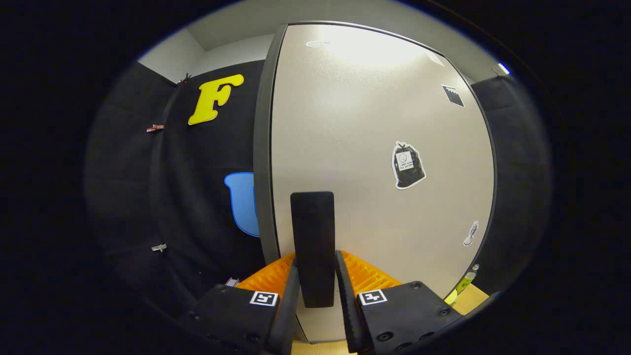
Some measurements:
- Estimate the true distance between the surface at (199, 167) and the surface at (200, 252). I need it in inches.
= 17.2
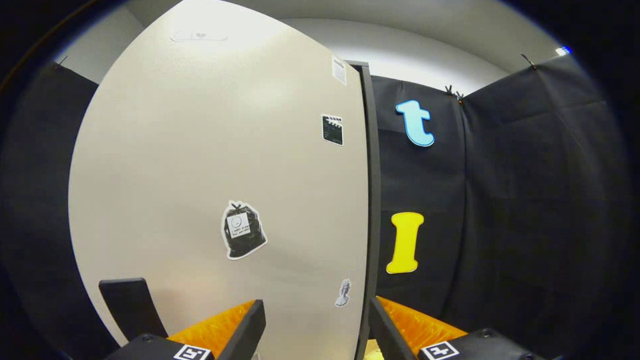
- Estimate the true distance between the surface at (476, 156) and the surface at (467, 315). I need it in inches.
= 34.8
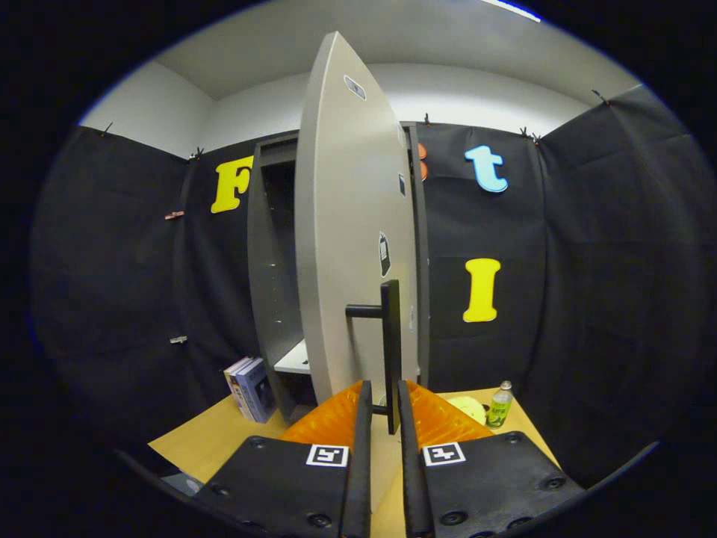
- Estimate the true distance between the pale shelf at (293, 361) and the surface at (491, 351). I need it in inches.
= 33.4
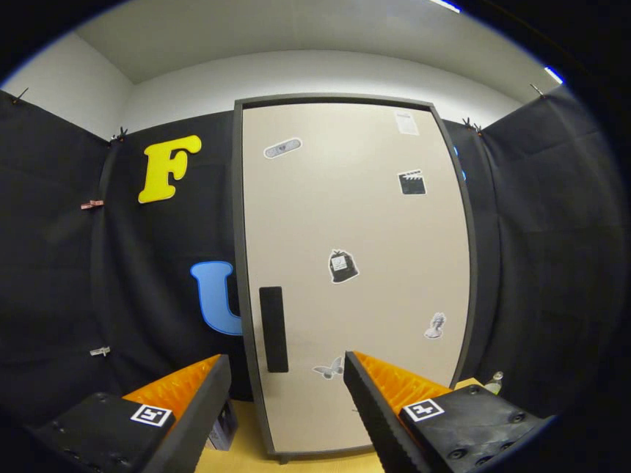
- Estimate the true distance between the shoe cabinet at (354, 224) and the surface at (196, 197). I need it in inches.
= 25.6
